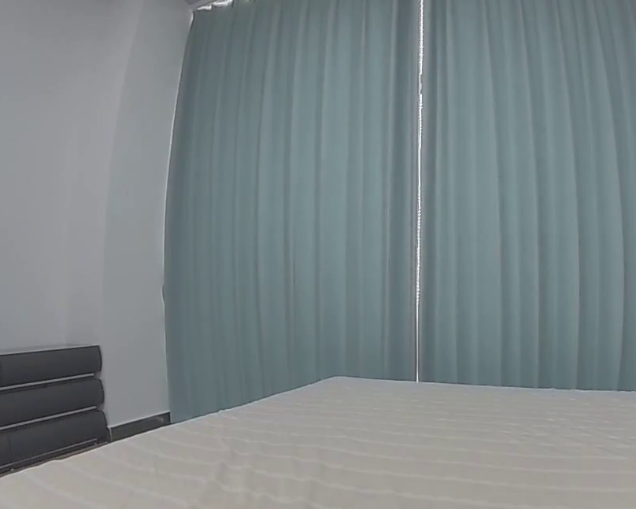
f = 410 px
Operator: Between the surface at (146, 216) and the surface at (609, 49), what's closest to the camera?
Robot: surface at (609, 49)
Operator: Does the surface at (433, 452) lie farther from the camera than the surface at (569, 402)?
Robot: no
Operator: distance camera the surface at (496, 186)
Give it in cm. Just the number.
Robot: 187
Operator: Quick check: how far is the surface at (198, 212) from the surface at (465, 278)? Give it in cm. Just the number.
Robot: 165
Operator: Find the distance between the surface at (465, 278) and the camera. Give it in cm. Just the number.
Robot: 187
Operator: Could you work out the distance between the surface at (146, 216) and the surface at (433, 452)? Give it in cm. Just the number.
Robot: 237
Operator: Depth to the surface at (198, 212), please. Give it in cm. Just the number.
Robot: 261
